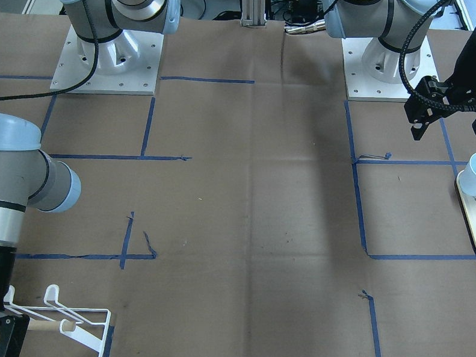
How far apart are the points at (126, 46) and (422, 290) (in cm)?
89.8
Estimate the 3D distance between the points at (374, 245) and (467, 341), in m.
0.25
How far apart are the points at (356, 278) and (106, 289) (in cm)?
48.8
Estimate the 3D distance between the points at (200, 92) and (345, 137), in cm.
38.3
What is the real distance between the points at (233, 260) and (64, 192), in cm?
35.2
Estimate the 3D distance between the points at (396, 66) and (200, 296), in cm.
73.0
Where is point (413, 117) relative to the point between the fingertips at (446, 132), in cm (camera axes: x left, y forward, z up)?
6.5, -6.2, 0.9
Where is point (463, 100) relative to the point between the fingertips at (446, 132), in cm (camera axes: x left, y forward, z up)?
1.3, -8.6, 2.6
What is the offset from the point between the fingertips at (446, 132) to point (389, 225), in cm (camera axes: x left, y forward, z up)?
-0.1, 31.6, -15.5
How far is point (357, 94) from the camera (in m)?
1.08
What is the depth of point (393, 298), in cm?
82.6
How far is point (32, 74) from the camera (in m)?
1.08
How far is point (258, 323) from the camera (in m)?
0.79
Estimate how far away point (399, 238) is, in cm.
89.1
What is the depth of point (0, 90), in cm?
103.8
